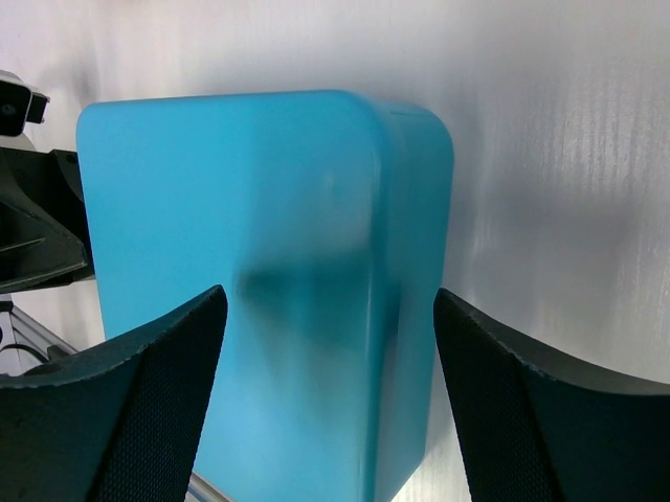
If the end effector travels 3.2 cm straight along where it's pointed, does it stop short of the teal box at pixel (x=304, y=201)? No.
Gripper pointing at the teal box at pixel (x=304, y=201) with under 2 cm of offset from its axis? No.
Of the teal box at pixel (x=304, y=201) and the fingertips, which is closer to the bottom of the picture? The fingertips.
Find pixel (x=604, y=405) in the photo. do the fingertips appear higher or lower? Higher.
